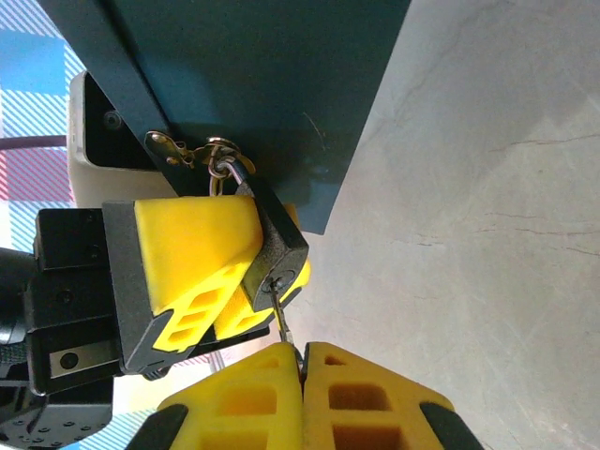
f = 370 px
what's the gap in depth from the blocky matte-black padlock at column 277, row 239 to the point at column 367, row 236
0.128 m
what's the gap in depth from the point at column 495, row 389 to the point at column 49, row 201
0.476 m
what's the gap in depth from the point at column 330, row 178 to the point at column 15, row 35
0.431 m
